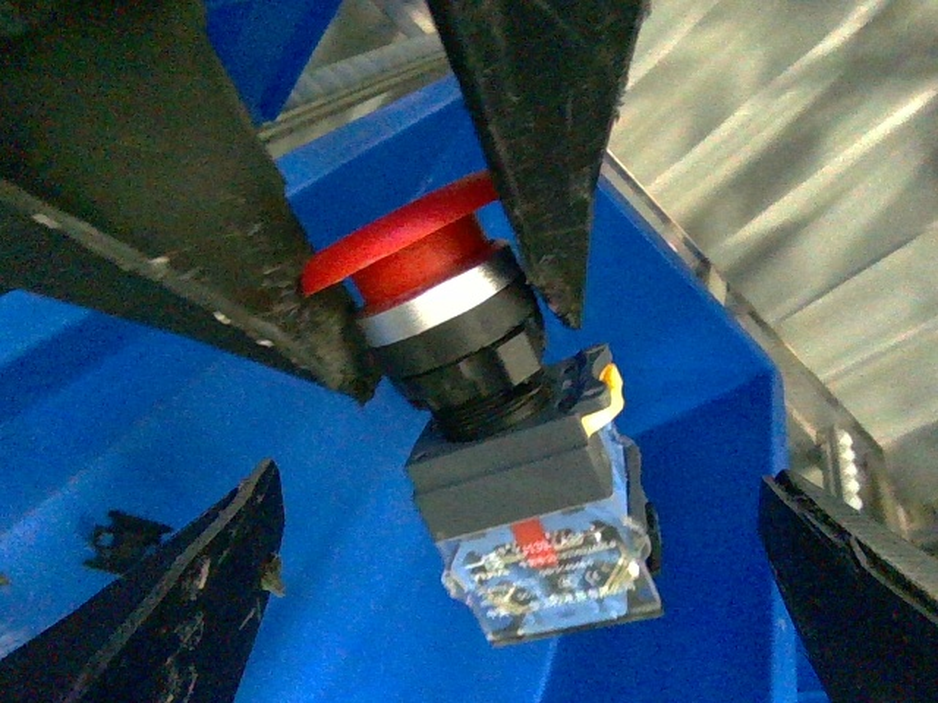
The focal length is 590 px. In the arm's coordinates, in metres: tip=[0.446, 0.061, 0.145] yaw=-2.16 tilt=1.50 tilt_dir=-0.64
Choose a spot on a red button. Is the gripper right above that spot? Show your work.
Red button: pixel (499, 438)
Spot straight below the gripper: (515, 489)
Offset right in the picture ≈ -0.011 m
Offset up in the picture ≈ -0.001 m
Picture right, in the arm's axes = (cos(yaw), sin(yaw)) = (cos(-2.16), sin(-2.16)) = (-0.556, -0.831)
Picture up, in the arm's axes = (-sin(yaw), cos(yaw)) = (0.831, -0.556)
Move = offset right × picture right + offset up × picture up = -0.011 × (-0.556, -0.831) + (-0.001) × (0.831, -0.556) = (0.005, 0.010) m
Goal = tip + move = (0.446, 0.061) + (0.005, 0.010) = (0.451, 0.071) m
Length of the move = √(0.005² + 0.010²) = 0.011 m
Lined up (within 0.02 m)? 0.011 < 0.02, so yes
